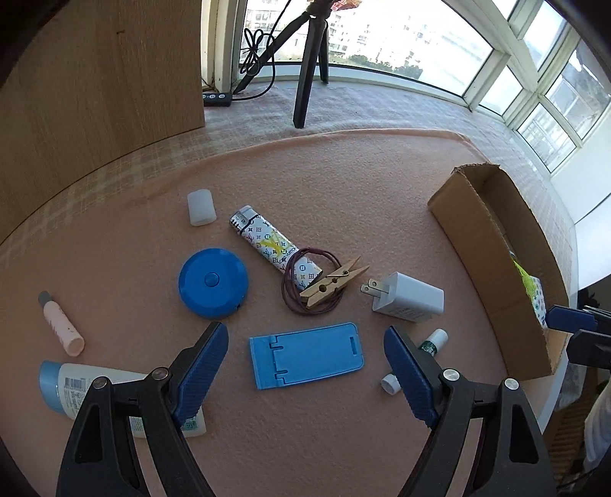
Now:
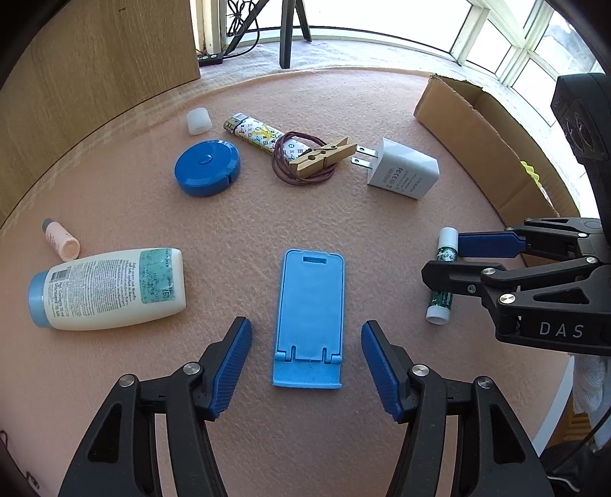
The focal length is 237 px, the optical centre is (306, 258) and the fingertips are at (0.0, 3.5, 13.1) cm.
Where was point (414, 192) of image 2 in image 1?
[415, 319]
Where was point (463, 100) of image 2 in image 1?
[482, 204]
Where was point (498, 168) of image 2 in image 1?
[500, 282]
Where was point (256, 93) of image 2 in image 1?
[265, 167]
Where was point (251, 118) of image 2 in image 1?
[260, 216]
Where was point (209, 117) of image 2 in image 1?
[212, 203]
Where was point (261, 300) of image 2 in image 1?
[270, 425]
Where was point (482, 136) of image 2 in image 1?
[492, 248]
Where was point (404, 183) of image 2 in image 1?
[408, 315]
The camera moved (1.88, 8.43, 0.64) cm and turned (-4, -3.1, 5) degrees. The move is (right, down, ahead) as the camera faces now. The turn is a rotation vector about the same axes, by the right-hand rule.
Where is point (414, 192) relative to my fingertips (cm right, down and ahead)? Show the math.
In image 1: (415, 319)
Lens distortion: too large to triangulate
Depth by eye ≈ 17.3 cm
Right of the camera ≈ 8.8 cm
Down from the camera ≈ -5.4 cm
Offset = (right, down, depth) - fingertips = (8.8, -5.4, 17.3) - (0.0, 3.5, 13.1) = (8.8, -8.9, 4.2) cm
Would the fingertips close on that exact spot? no
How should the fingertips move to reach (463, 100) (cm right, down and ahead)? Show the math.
In image 1: (482, 204)
Lens distortion: too large to triangulate
Depth by eye ≈ 16.3 cm
Right of the camera ≈ 16.3 cm
Down from the camera ≈ -16.5 cm
Offset = (right, down, depth) - fingertips = (16.3, -16.5, 16.3) - (0.0, 3.5, 13.1) = (16.3, -20.0, 3.2) cm
Would the fingertips close on that exact spot? no
